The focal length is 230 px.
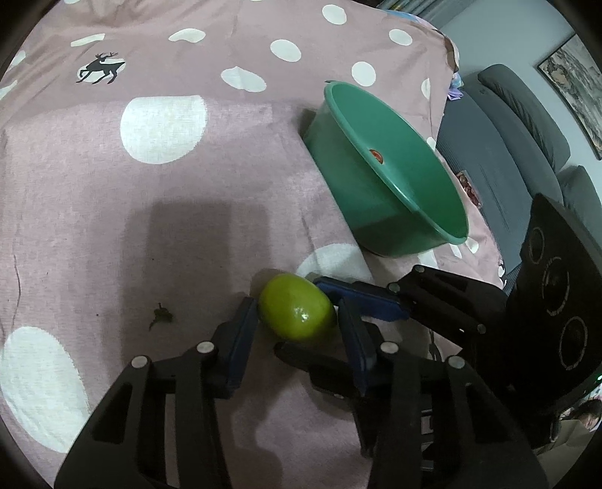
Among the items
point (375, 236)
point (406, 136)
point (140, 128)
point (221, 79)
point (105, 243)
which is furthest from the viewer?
point (406, 136)

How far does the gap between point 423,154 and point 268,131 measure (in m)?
0.221

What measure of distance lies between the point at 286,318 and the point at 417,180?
277 mm

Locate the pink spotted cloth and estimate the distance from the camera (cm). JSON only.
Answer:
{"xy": [113, 211], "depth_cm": 10.3}

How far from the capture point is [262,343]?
11.9 centimetres

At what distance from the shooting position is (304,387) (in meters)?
0.115

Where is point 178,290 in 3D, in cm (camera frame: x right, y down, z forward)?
(-6.6, 2.4, 10.9)

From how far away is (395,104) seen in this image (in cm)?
46.9

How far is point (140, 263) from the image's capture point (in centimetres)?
10.3

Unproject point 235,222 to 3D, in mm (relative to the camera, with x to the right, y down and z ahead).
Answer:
(-41, -14, 139)

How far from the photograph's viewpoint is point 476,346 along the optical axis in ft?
0.303

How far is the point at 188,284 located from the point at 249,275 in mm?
36

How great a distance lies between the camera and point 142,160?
12.3 centimetres

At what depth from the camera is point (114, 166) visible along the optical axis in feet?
0.358

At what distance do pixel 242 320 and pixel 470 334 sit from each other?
12.3cm

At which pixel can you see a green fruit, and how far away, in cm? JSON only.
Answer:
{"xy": [297, 307], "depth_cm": 10.8}

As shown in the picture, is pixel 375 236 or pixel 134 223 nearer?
pixel 134 223

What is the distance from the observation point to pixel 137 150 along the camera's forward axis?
0.119 metres

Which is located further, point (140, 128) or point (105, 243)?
point (140, 128)

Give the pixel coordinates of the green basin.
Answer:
(444, 226)
